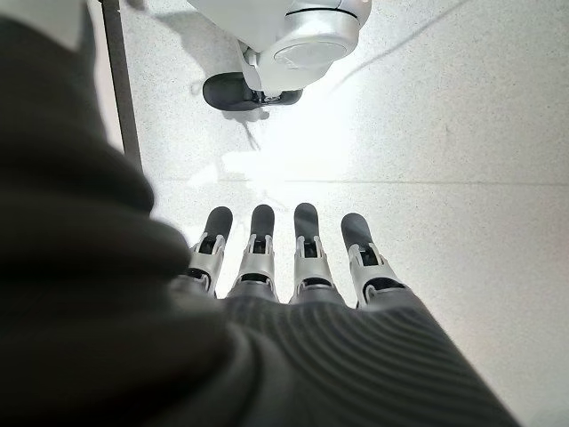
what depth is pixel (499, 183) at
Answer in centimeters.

Looks like 52.4 centimeters.

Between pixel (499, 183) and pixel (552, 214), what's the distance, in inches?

Around 5.7 inches.

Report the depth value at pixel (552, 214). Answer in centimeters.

Roughly 53.5 centimeters.

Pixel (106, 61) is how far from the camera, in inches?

15.5 inches.

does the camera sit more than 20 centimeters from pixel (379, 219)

Yes.

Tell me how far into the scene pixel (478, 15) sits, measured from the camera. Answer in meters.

0.437 meters.

